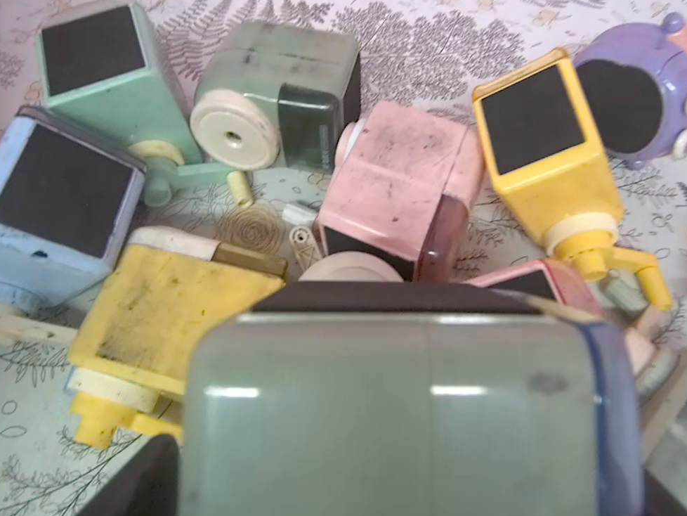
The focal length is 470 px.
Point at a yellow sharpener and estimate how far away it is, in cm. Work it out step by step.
Pixel: (548, 166)
Edge pixels: (518, 219), (613, 178)
Apparent size = √((613 − 518)² + (219 − 178)²) = 103 px
Actual size ≈ 4.5 cm
Depth = focal length × actual size ÷ apparent size = 470 × 4.5 ÷ 103 = 20.5 cm
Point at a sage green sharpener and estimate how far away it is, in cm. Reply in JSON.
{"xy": [108, 79], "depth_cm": 22.1}
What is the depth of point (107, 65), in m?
0.225
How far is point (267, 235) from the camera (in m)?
0.269
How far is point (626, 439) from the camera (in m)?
0.065
